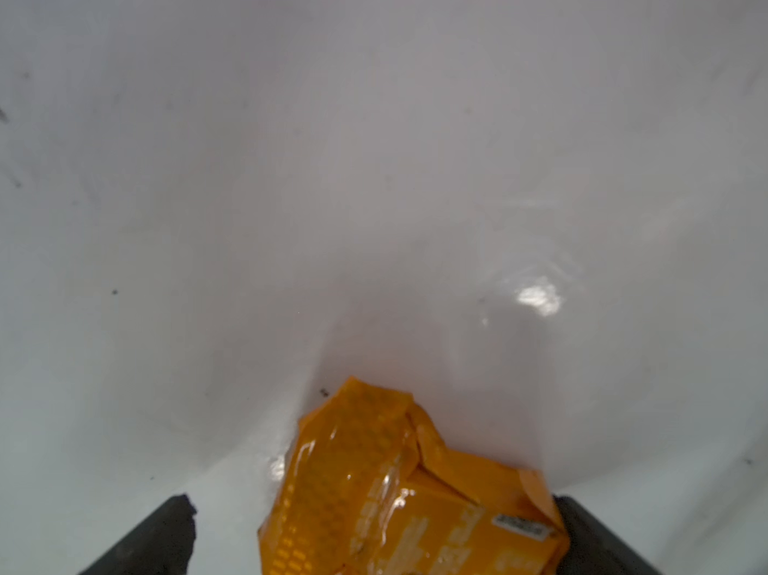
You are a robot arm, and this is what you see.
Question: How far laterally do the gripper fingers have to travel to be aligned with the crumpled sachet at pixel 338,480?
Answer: 0.6 centimetres to the left.

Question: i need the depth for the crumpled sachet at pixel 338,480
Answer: 8.6 centimetres.

